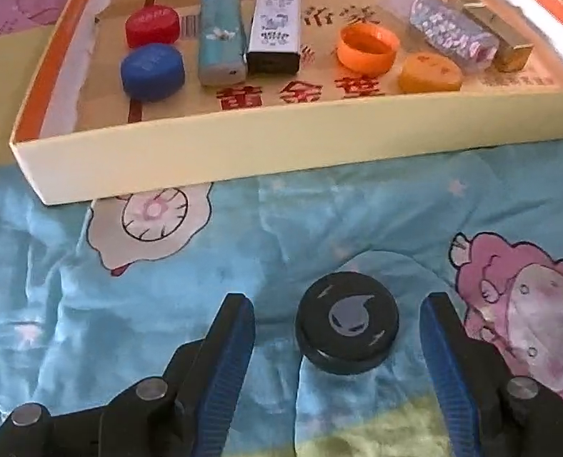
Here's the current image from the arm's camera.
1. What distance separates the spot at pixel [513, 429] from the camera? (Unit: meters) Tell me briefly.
The camera is separated from the spot at pixel [513, 429] by 0.066 m.
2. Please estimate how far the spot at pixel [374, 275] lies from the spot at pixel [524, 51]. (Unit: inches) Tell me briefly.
distance from the spot at pixel [374, 275] to the spot at pixel [524, 51] is roughly 6.4 in
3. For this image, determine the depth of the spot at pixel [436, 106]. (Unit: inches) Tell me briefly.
From the viewpoint of this photo, the spot at pixel [436, 106] is 5.8 in away.
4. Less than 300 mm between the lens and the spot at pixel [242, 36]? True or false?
True
